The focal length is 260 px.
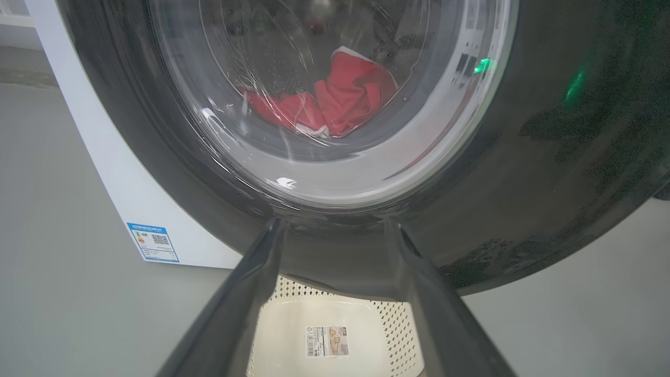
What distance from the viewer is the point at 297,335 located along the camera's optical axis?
0.453 m

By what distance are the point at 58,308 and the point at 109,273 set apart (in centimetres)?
8.5

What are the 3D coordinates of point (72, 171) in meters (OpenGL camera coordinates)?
(-0.645, 0.075, -0.597)

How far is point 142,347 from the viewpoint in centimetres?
38.7

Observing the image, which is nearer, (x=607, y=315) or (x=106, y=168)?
(x=106, y=168)

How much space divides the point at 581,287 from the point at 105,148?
115.4 centimetres

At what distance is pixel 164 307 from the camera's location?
0.438m

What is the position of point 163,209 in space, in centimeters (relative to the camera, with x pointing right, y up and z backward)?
(-27.1, -1.1, -39.6)

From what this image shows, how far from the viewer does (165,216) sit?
0.406m

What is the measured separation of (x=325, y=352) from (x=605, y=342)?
71.3 centimetres

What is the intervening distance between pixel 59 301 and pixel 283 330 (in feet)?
1.246

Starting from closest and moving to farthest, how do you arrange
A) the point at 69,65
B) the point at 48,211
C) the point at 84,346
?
the point at 69,65, the point at 84,346, the point at 48,211

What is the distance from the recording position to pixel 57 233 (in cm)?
48.2

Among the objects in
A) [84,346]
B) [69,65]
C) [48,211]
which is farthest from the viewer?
[48,211]

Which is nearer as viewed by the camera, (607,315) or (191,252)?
(191,252)

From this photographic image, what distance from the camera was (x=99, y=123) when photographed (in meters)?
0.308

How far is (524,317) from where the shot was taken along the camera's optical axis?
60.1cm

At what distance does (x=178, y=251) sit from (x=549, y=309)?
0.875m

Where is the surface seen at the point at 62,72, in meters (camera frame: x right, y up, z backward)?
(-0.309, 0.147, -0.268)

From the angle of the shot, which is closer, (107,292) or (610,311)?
(107,292)

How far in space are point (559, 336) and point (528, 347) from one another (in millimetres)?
114

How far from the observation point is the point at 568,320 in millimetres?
620

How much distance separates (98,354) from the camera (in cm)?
36.5
